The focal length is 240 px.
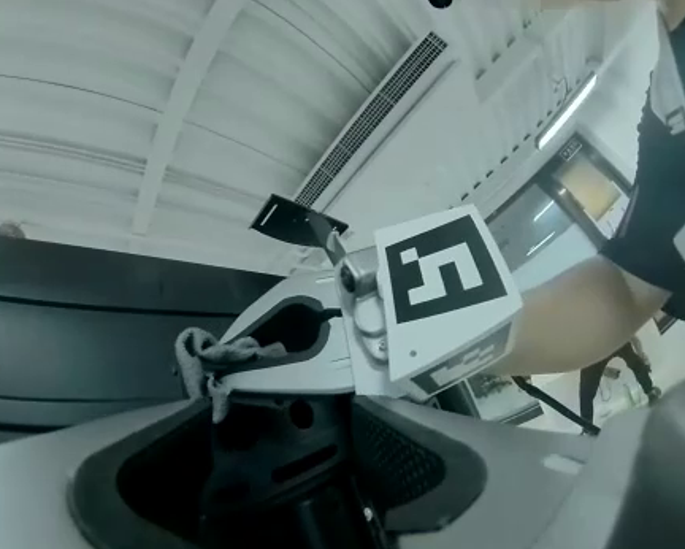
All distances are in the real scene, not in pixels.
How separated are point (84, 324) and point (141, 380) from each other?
97 millimetres

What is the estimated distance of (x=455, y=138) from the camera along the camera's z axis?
175.0cm

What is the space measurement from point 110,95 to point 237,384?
1.530 meters

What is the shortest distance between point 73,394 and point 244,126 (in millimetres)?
1540

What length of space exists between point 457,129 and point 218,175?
1775 millimetres

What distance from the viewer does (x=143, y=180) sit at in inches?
40.78

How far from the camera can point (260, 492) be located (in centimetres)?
14.4

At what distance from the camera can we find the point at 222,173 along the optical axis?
4.613 feet

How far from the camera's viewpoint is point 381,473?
0.230 feet

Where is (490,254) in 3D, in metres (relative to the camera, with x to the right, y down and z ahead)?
(0.073, -0.010, 0.114)

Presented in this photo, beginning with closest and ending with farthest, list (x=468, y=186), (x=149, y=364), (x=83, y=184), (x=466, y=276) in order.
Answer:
(x=466, y=276), (x=149, y=364), (x=83, y=184), (x=468, y=186)

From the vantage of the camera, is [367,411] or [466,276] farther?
[466,276]

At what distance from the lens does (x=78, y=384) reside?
13.2 centimetres

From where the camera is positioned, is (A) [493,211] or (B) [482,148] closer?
(B) [482,148]

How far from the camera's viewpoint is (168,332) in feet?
0.802

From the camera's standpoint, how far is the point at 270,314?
17.5 cm

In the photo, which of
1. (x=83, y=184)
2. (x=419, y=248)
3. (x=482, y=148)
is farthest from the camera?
(x=482, y=148)

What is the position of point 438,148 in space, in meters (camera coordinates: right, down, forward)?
(0.768, -0.958, 1.757)

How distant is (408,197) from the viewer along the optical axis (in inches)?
107.18

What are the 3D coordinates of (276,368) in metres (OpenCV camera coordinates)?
(-0.042, 0.064, 0.149)

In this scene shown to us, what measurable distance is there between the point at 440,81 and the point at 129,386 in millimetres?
1897

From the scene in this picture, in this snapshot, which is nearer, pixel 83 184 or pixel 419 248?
pixel 419 248

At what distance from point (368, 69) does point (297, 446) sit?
6.072 feet
